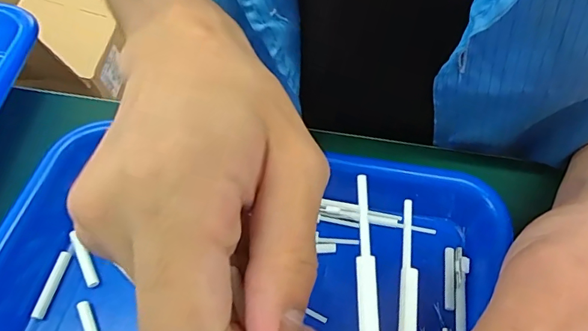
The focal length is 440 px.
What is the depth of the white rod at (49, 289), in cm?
21.9
